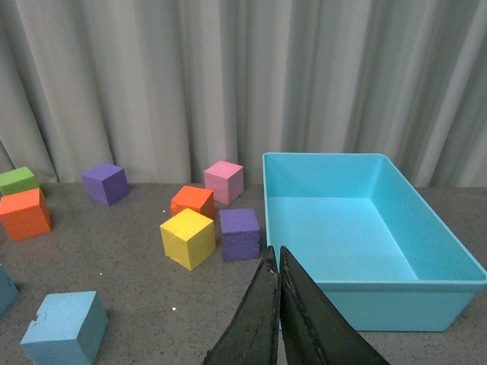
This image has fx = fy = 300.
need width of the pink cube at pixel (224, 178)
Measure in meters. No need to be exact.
About 0.08m across.

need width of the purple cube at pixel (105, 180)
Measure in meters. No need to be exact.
About 0.09m across.

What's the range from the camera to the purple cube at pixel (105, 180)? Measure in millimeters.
Around 602mm.

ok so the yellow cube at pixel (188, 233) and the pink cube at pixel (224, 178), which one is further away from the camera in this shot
Probably the pink cube.

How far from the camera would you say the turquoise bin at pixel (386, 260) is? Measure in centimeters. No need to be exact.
48cm from the camera.

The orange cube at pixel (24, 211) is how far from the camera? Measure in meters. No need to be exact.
The orange cube at pixel (24, 211) sits about 0.51m away.

